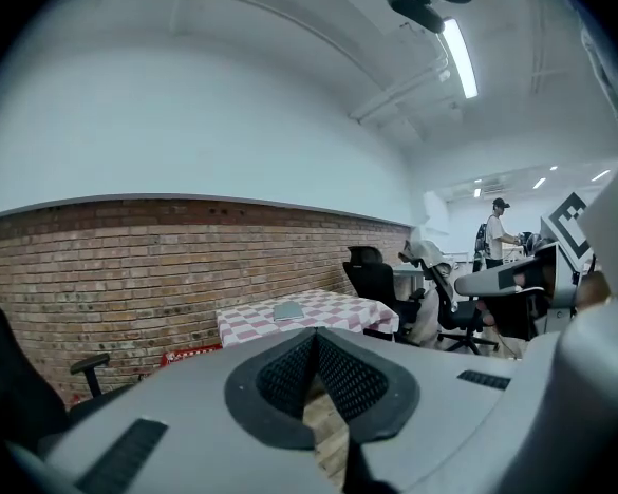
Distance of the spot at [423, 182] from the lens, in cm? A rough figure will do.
approximately 256 centimeters
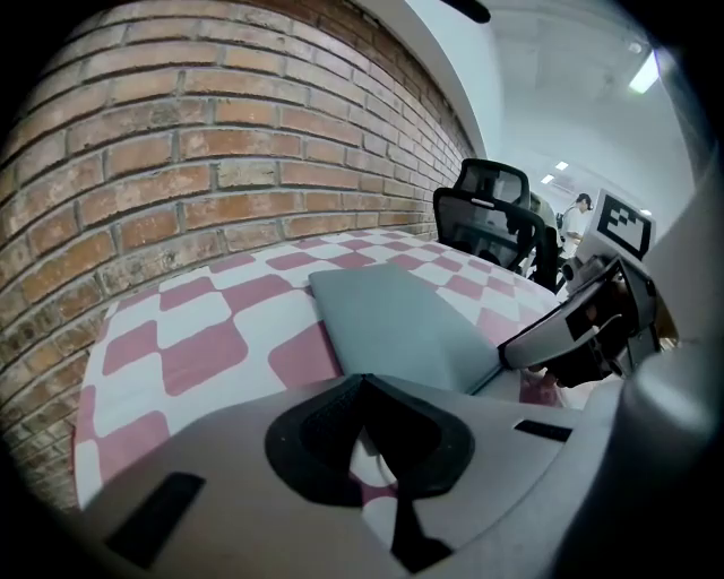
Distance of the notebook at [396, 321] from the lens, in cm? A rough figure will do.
approximately 16 centimeters
